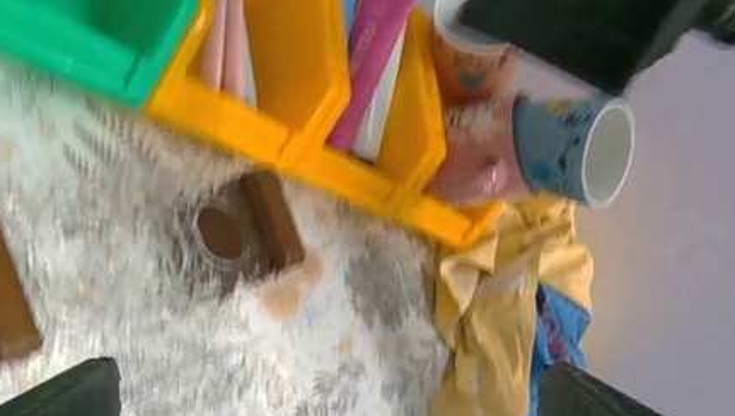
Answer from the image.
Along the camera's viewing axis, pixel (474, 106) is 61.5 cm out.
Of pixel (594, 403) and pixel (77, 167), the one with the larger depth is pixel (77, 167).
A straight line from pixel (474, 106) to pixel (604, 99) would be 10.3 cm long.
